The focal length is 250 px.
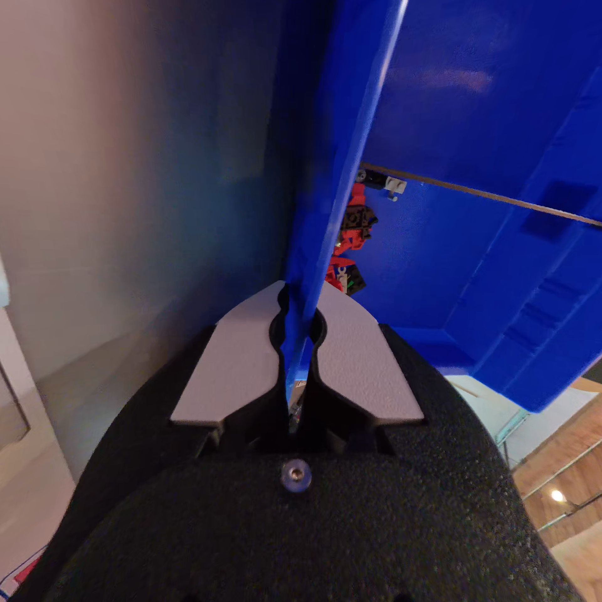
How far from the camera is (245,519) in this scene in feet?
0.14

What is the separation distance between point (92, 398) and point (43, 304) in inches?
1.90

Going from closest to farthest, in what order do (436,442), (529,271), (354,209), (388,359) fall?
1. (436,442)
2. (388,359)
3. (354,209)
4. (529,271)

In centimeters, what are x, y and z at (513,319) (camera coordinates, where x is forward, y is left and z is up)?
(21.0, -17.6, -1.6)

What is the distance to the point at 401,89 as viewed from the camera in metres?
0.14

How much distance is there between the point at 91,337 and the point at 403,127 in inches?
7.64

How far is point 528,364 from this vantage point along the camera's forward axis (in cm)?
20.0

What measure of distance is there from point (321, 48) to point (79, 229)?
0.464 ft

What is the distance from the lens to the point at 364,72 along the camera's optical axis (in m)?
0.07

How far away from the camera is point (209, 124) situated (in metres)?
0.10

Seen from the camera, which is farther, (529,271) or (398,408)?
(529,271)

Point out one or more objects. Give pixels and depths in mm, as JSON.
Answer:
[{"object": "bin", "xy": [345, 163], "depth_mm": 77}]

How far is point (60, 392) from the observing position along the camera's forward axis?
9.2 cm

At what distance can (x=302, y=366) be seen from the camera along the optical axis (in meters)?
0.19

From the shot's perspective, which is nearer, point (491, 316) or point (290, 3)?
point (290, 3)

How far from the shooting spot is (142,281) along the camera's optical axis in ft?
0.33

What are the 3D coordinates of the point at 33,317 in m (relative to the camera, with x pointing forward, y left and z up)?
(0.076, 0.081, -0.005)

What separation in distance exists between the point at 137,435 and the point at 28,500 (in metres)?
0.09
